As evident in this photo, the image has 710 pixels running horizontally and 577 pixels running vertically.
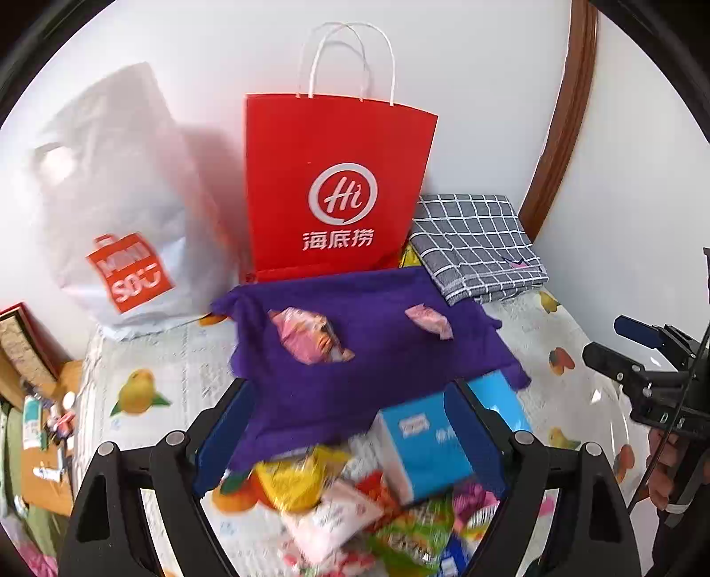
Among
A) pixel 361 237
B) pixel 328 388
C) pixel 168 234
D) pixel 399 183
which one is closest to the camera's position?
pixel 168 234

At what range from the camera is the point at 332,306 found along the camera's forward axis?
15.05 inches

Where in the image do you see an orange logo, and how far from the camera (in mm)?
[132, 274], 234 mm

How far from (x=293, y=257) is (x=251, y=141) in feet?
0.55

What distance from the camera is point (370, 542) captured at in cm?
16.8

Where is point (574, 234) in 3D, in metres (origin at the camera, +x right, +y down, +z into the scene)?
(0.584, -0.191, 0.511)

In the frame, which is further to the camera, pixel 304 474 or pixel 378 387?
pixel 378 387

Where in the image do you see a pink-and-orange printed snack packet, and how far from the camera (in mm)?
(310, 337), 284 mm

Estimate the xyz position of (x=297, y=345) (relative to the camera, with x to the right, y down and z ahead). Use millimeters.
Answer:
(-59, 43, 301)

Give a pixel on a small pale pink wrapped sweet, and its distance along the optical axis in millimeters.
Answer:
[428,321], 362 millimeters

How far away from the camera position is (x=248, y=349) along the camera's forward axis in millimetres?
285

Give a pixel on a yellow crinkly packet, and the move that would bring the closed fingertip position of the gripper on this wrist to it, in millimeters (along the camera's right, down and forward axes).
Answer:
(292,484), offset (-47, 108, 54)

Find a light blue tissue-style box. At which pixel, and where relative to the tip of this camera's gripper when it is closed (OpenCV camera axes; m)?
(422, 452), offset (0.061, 0.087, 0.071)

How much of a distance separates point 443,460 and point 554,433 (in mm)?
222

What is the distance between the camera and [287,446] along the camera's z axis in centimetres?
22.2

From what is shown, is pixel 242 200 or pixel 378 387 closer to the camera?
pixel 378 387

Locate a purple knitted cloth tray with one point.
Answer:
(377, 355)

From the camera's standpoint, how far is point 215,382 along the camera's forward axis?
0.915ft

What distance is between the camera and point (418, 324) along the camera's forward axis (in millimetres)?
376

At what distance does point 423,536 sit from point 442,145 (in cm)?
56.7

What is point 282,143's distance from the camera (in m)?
0.24

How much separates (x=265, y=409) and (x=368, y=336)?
166 mm

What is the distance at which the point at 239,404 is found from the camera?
0.305ft
